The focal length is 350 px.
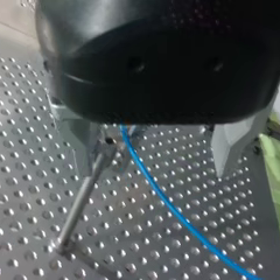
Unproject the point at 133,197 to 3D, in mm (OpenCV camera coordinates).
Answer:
(-6, 57, 350)

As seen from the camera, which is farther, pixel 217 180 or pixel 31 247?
pixel 217 180

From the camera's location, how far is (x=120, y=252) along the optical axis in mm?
305

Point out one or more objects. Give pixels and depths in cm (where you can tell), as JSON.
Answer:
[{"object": "upright post", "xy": [82, 202], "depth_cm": 24.8}, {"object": "cable", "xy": [169, 204]}]

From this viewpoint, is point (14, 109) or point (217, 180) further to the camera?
point (217, 180)

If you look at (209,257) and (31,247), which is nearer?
(31,247)

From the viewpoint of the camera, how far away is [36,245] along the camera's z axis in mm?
277

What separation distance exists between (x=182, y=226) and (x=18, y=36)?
32.3 cm

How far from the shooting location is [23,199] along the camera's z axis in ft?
0.990

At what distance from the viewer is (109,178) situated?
0.355 m

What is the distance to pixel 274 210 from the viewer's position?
0.422 m

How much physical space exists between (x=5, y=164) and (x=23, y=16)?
0.278 meters

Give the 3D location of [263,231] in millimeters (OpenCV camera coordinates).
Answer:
(134, 100, 390)

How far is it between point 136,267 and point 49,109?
7.78 inches

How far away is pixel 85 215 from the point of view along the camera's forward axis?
31.5 centimetres

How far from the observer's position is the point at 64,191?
1.064ft

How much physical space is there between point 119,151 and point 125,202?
0.136m

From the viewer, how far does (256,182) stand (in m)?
0.446
